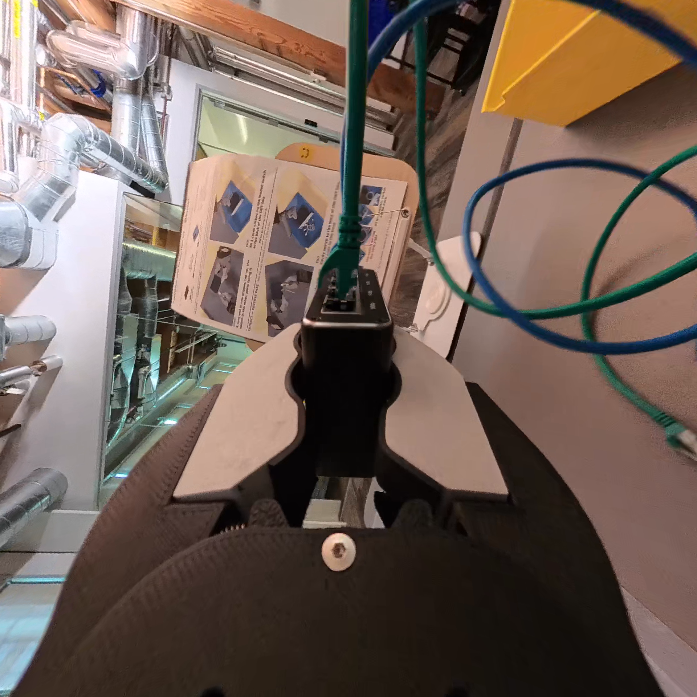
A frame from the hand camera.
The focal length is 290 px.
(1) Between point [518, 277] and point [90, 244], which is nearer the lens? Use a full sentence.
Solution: Point [90, 244] and point [518, 277] differ in depth, and the closer of them is point [518, 277].
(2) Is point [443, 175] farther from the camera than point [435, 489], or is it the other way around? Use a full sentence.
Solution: Of point [443, 175] and point [435, 489], the one with the larger depth is point [443, 175].
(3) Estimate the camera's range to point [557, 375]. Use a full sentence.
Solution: The depth of point [557, 375] is 29.7 cm.
